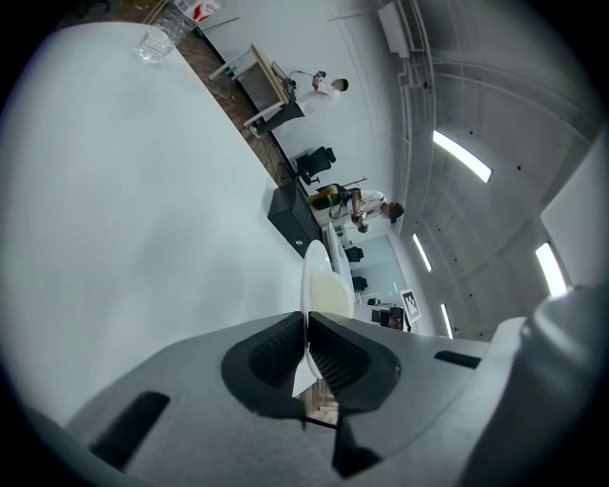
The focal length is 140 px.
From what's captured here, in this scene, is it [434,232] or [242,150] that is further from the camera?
[434,232]

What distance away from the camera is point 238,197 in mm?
264

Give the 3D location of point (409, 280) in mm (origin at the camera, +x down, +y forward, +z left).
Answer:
(1073, 3521, -3000)

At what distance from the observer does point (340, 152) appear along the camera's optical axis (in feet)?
8.705

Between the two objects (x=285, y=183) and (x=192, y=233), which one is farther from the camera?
(x=285, y=183)

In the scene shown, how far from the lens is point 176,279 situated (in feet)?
0.423

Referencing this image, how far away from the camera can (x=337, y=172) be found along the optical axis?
3030 mm

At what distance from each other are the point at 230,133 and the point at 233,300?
354mm

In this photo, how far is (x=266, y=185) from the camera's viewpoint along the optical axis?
38.0 centimetres

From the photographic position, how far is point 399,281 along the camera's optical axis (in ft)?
12.098

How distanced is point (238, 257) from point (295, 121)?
2924 mm

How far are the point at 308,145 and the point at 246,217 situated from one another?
2937mm

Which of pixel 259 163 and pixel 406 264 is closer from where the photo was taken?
pixel 259 163

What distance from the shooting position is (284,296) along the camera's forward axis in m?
0.325

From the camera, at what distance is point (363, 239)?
16.137 ft

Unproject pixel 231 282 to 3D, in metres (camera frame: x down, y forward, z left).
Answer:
(0.061, 0.204, 0.111)

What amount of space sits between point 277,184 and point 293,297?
218.4 cm
